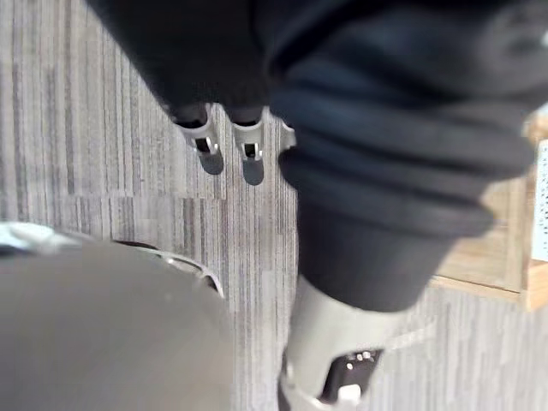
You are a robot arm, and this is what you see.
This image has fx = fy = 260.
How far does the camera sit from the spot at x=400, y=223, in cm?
6.0
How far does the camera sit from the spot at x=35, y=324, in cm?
15.9
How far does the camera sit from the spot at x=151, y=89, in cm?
9.3
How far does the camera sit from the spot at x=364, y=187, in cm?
6.1
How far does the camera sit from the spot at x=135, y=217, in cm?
51.6
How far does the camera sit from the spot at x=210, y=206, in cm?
58.1
